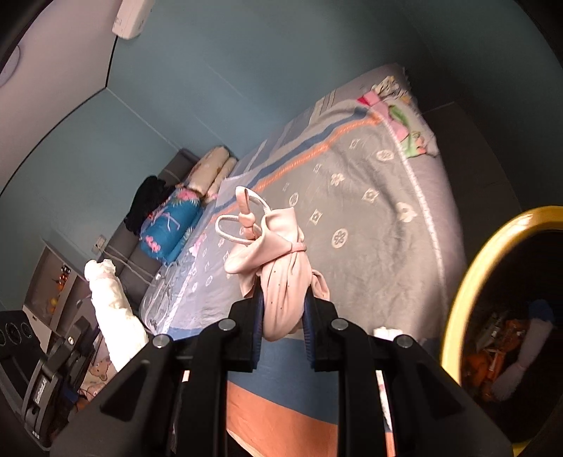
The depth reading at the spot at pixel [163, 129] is 220 cm.
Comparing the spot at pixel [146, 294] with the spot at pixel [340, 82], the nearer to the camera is the spot at pixel [340, 82].
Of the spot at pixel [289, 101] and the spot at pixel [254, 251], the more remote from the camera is the spot at pixel [289, 101].
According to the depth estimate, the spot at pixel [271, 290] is 10 cm from the camera.
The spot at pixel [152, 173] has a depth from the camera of 221 cm.
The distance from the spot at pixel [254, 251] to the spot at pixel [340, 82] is 165 cm.
